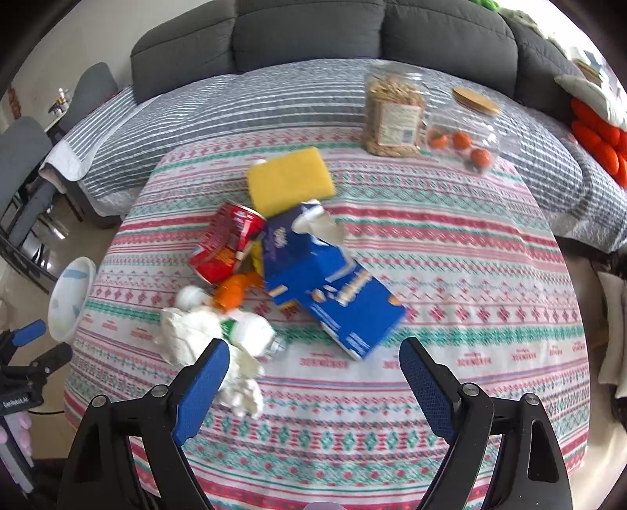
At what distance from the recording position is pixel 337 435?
0.164 metres

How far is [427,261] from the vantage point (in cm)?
23.8

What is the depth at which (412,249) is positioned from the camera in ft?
0.810

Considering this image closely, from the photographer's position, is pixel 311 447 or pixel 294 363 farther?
pixel 294 363

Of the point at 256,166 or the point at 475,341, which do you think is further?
the point at 256,166

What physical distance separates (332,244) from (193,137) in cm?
47.8

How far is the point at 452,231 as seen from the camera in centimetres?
25.6

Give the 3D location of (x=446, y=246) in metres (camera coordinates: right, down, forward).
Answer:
(0.149, -0.034, 0.246)

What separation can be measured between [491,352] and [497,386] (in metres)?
0.035

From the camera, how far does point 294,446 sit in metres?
0.162

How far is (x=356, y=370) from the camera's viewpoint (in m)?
0.191

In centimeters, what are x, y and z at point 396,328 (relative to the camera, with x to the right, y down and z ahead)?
(7.3, 4.7, 20.6)

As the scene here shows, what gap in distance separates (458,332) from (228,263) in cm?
22.6

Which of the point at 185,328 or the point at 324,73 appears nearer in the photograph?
the point at 185,328

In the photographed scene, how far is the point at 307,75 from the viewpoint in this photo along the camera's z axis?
475 millimetres

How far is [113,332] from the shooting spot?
226mm

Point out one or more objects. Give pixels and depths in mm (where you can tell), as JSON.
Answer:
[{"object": "grey sofa", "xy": [313, 35]}, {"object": "yellow sponge", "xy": [290, 182], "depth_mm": 237}, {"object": "blue carton", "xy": [329, 290], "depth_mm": 197}, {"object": "patterned tablecloth", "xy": [450, 251], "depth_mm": 242}, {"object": "wooden lid", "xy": [475, 102], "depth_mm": 221}, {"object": "red can", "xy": [227, 243], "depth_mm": 222}]

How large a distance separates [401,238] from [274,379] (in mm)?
195
